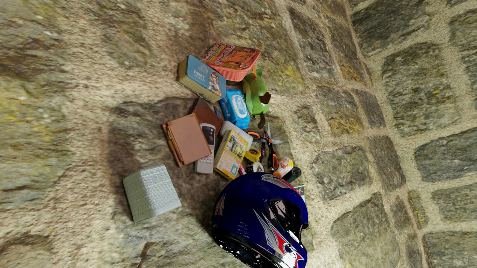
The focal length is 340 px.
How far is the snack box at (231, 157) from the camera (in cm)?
108.8
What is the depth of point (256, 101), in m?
1.202
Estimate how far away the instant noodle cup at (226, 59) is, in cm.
118.7
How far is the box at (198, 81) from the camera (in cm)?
109.7
